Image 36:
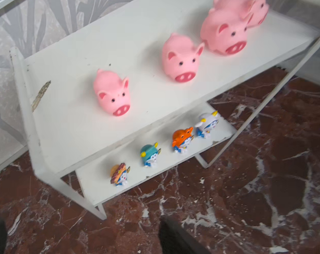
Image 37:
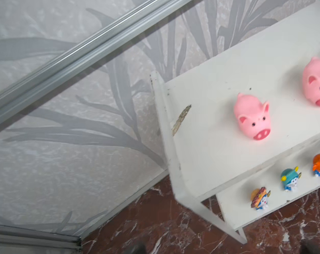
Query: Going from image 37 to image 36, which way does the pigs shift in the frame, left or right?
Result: Left.
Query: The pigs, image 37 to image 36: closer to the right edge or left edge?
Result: Left edge.
